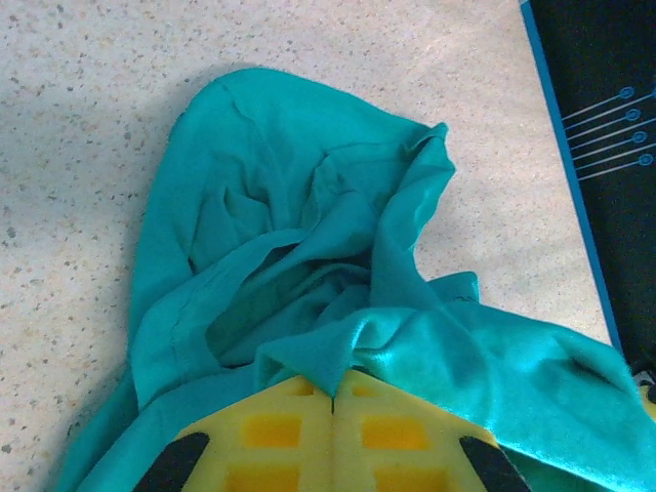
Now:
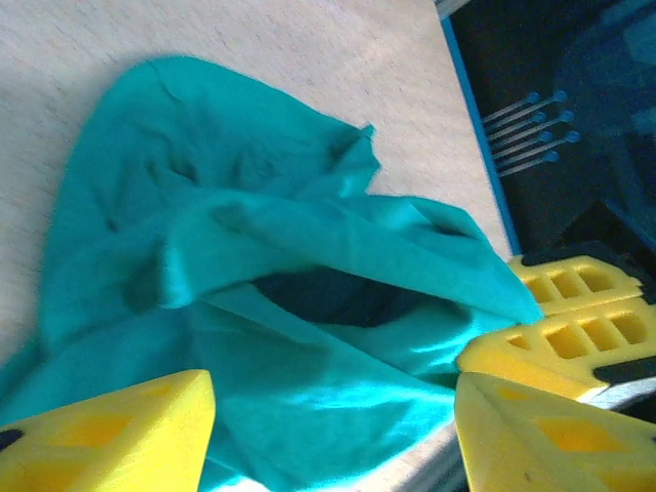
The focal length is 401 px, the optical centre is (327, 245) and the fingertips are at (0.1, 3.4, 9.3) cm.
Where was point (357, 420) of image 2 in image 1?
out of view
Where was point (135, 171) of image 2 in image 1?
[210, 201]
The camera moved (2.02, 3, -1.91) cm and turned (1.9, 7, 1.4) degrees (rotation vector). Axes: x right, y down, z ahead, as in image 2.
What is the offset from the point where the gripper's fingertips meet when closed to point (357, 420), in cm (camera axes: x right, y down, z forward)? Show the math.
In image 1: out of view, so can't triangulate
Depth by eye ≈ 13.8 cm
Right of the camera = (x − centre x) × depth ÷ focal length = (357 − 327) × 13.8 ÷ 401 = 1.0 cm
Down from the camera = (y − centre y) × depth ÷ focal length = (420 − 245) × 13.8 ÷ 401 = 6.0 cm
From the fingertips = (right, down, depth) − fingertips = (1.0, 6.0, 13.8) − (0.1, 3.4, 9.3) = (0.9, 2.6, 4.5) cm
Is that point where the fingertips would close? no
